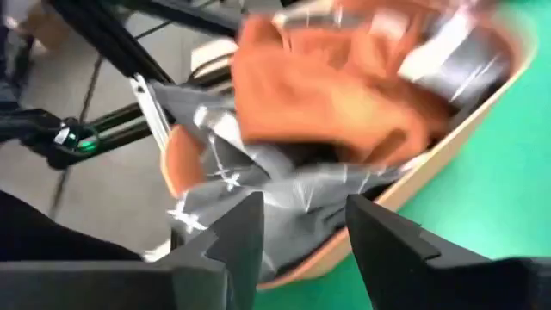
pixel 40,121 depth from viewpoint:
42.9 cm
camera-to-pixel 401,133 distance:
16.6 cm
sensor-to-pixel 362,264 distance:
9.1 cm
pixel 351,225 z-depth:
10.0 cm
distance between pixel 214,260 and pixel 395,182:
13.2 cm
